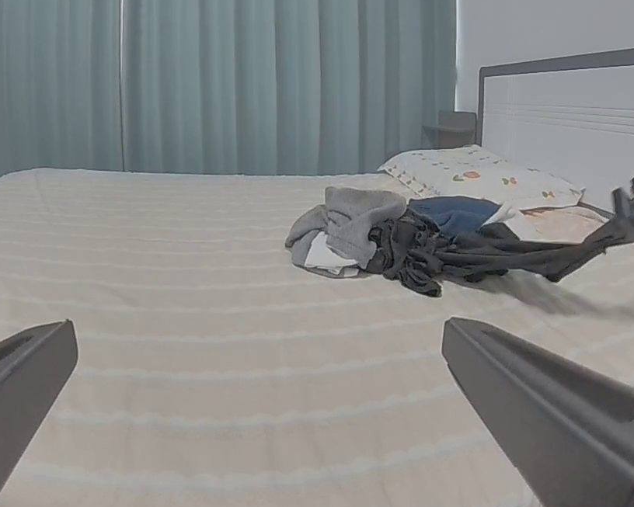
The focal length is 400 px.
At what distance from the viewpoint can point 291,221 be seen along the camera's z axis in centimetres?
105.3

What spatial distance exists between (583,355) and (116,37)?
207.6 cm

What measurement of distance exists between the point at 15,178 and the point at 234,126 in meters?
1.02

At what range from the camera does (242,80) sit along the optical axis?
176.0 centimetres

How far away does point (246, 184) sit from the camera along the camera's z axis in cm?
145.3

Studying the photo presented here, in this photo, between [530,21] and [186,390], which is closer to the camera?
[186,390]

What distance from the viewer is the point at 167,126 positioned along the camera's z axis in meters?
1.81

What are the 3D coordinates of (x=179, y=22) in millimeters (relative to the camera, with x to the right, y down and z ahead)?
(-648, -1074, 1617)

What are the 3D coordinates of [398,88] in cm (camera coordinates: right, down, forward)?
(43.1, -80.4, 190.1)

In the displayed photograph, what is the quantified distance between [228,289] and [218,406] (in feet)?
0.89

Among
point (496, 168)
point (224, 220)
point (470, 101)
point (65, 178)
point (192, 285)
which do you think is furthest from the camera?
point (470, 101)

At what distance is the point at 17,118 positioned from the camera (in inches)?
66.66

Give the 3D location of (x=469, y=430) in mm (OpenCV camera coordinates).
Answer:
(156, 186, 412)

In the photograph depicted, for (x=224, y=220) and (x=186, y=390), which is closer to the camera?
(x=186, y=390)

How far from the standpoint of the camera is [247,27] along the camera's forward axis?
5.463 feet

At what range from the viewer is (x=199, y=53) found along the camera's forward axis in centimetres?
168.6

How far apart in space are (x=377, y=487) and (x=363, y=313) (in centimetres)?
30.5

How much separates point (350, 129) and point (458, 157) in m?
0.63

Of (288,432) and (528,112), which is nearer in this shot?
(288,432)

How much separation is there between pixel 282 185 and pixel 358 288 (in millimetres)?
831

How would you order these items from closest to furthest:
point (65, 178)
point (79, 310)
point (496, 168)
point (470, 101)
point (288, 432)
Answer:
point (288, 432) < point (79, 310) < point (496, 168) < point (65, 178) < point (470, 101)

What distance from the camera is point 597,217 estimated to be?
1.00 metres

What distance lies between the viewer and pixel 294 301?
0.66 m
